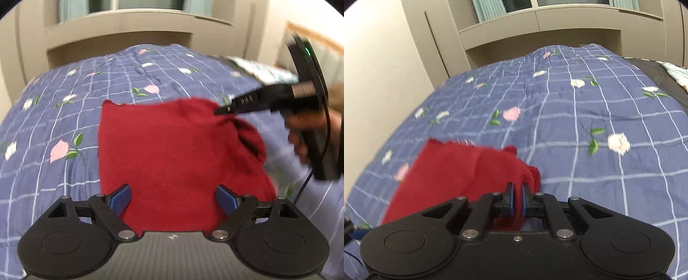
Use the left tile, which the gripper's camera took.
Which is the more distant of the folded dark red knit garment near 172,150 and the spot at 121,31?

the spot at 121,31

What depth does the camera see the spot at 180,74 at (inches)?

20.3 in

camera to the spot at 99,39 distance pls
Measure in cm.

111.0 cm

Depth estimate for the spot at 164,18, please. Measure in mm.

1066 mm

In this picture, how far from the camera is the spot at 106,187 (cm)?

16.6 cm

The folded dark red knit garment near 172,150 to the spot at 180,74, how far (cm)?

41.3 cm

